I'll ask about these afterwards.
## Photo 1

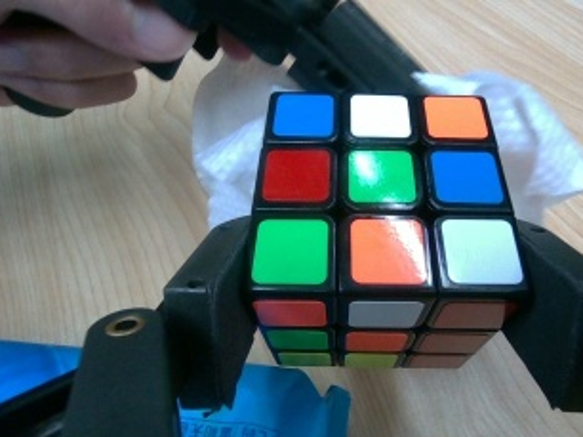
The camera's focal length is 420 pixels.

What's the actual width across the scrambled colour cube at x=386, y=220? Probably around 0.048 m.
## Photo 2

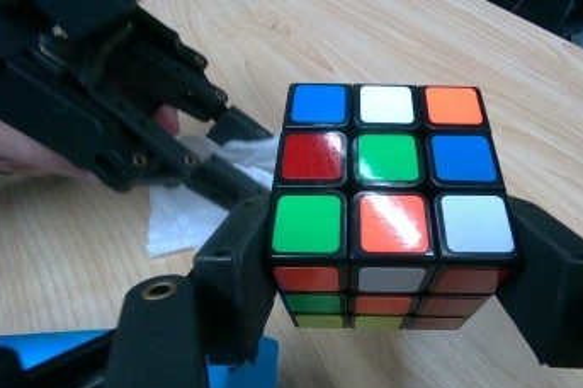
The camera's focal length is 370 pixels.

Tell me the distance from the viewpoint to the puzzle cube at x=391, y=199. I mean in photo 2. Roughly 0.077 m from the viewpoint.
